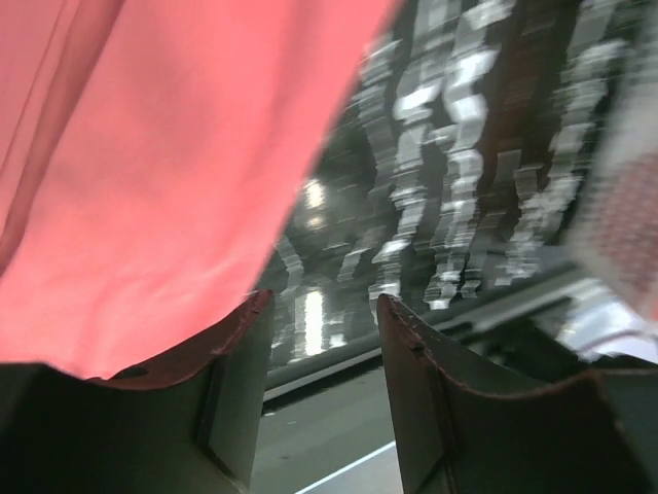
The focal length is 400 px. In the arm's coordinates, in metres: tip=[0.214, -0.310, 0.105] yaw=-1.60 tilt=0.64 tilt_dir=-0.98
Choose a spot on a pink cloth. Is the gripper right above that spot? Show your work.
Pink cloth: at (166, 124)
Going straight down, the gripper lands at: (244, 218)
Error right in the picture ≈ -0.031 m
Error up in the picture ≈ 0.052 m
Picture right, in the arm's axes = (cos(yaw), sin(yaw)) = (cos(-1.60), sin(-1.60)) = (-0.029, -1.000)
Picture up, in the arm's axes = (-sin(yaw), cos(yaw)) = (1.000, -0.029)
Move = error right × picture right + error up × picture up = -0.031 × (-0.029, -1.000) + 0.052 × (1.000, -0.029) = (0.053, 0.029) m
Goal = tip + move = (0.214, -0.310) + (0.053, 0.029) = (0.267, -0.281) m
Distance to move = √(0.053² + 0.029²) = 0.060 m
Lined up (within 0.02 m)? 0.060 ≥ 0.02, so no
